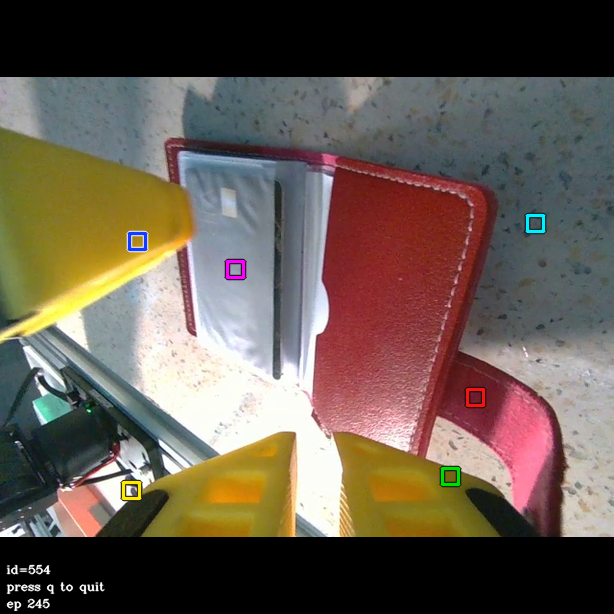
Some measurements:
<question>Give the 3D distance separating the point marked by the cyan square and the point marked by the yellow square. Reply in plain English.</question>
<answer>~51.9 centimeters</answer>
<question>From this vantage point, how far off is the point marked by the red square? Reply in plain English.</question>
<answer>Close to 11.5 centimeters.</answer>
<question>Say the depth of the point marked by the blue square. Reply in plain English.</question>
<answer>8.4 centimeters or so.</answer>
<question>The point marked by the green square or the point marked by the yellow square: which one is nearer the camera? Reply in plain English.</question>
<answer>The point marked by the green square is closest.</answer>
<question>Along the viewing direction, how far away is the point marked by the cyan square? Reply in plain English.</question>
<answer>Roughly 9.6 centimeters.</answer>
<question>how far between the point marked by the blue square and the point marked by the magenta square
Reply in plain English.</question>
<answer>It's about 7.9 centimeters.</answer>
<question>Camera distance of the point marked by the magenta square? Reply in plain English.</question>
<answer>Close to 16.2 centimeters.</answer>
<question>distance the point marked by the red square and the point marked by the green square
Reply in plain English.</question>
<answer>It's about 5.5 centimeters.</answer>
